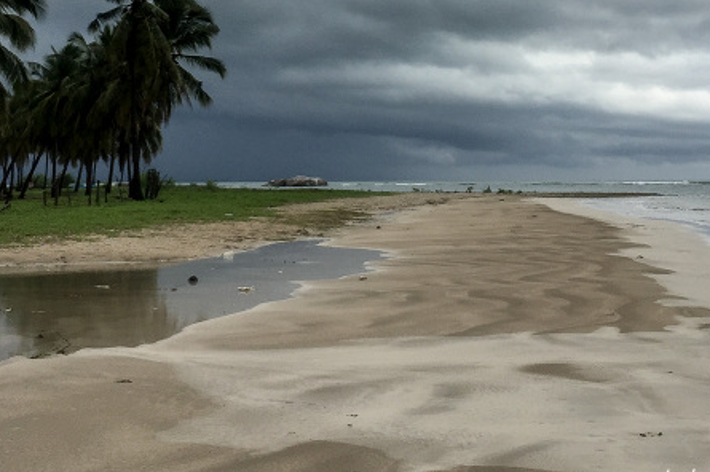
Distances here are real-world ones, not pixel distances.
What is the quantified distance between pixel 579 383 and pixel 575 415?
0.88 meters

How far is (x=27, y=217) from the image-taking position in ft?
80.5

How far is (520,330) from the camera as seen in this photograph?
771cm

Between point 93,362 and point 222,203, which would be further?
point 222,203

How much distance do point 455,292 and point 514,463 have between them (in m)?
6.88

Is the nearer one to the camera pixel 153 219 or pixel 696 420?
pixel 696 420

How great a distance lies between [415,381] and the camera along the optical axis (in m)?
5.47

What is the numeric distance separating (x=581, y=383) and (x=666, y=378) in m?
0.71

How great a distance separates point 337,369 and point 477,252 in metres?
11.4

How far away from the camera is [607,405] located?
4829 millimetres

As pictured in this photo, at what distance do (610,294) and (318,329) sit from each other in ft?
15.6

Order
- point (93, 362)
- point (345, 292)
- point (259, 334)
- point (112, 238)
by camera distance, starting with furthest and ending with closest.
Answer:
1. point (112, 238)
2. point (345, 292)
3. point (259, 334)
4. point (93, 362)

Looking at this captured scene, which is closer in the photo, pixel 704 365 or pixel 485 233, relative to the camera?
pixel 704 365

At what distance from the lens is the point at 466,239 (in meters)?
20.7

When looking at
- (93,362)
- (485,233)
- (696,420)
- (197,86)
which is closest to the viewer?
(696,420)

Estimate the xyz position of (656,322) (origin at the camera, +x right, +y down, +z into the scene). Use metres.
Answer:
(3.36, 0.97, 8.19)

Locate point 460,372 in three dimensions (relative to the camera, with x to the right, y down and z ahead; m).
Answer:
(0.82, 1.06, 5.80)

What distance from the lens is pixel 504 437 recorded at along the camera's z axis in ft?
13.5

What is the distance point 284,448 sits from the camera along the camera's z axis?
397 cm

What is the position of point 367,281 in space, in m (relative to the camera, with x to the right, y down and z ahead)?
(0.21, 0.73, 11.89)

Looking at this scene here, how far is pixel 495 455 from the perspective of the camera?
3.84 meters

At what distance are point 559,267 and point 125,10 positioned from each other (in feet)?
107

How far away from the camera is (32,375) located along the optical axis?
17.9 ft
